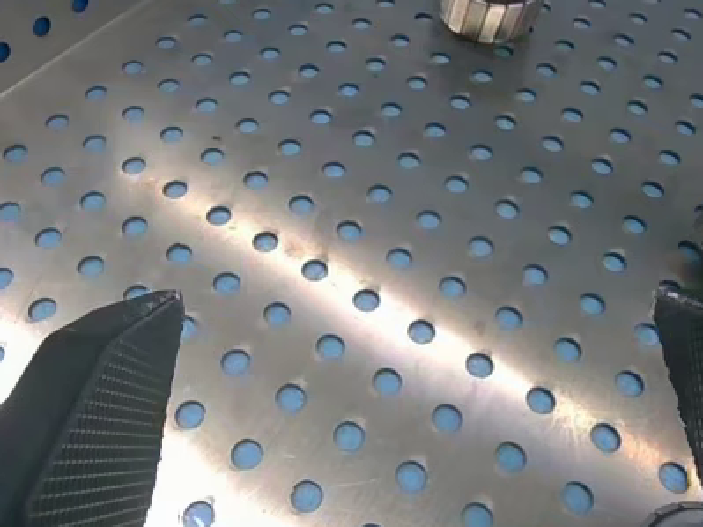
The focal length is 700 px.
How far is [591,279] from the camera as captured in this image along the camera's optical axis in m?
0.19

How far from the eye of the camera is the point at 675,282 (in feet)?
0.63

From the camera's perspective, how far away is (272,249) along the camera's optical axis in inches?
7.39

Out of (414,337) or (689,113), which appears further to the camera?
(689,113)

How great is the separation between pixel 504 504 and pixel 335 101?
0.13 meters

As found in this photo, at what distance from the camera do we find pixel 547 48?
0.806 ft

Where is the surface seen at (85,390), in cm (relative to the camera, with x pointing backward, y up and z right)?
(-6.8, -1.2, -2.6)

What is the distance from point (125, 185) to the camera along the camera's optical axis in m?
0.20

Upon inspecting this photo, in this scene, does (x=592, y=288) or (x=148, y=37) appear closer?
(x=592, y=288)

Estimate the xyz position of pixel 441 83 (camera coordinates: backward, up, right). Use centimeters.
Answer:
(-23.2, 6.0, 3.0)

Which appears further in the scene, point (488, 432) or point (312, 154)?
point (312, 154)

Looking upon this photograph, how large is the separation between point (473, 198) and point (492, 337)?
0.05 m

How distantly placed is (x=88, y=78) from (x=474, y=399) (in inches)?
6.12

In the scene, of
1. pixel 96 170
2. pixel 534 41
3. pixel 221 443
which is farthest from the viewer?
pixel 534 41

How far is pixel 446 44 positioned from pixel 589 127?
0.190 ft

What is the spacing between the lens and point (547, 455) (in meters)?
0.16

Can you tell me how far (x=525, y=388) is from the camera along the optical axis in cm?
16.9

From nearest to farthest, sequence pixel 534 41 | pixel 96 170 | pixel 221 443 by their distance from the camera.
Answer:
pixel 221 443
pixel 96 170
pixel 534 41

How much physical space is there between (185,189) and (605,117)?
13.6cm

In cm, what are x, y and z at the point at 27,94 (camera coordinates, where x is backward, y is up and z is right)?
(-21.5, 5.3, -10.2)

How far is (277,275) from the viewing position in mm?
182

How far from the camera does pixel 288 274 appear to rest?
7.21 inches

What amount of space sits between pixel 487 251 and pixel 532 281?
1.5 centimetres
